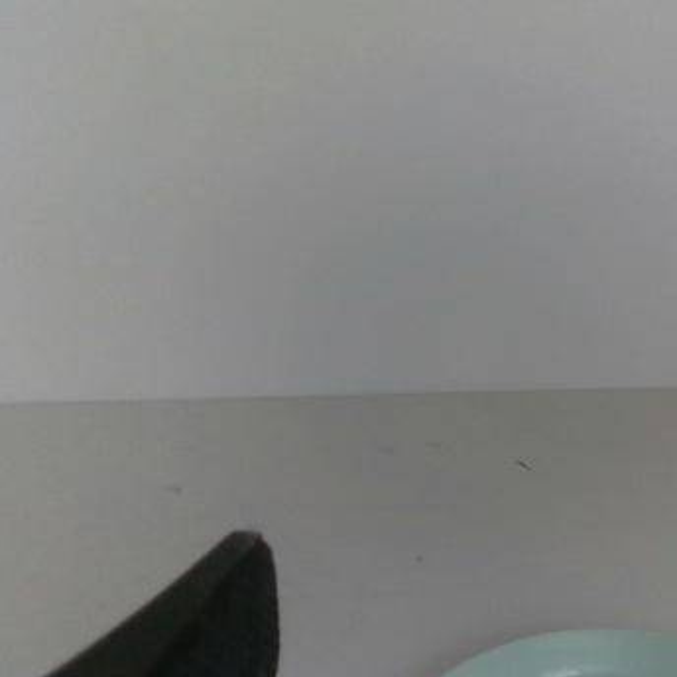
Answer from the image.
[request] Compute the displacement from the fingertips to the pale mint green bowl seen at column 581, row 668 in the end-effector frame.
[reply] 4 centimetres to the right, 18 centimetres down, 20 centimetres forward
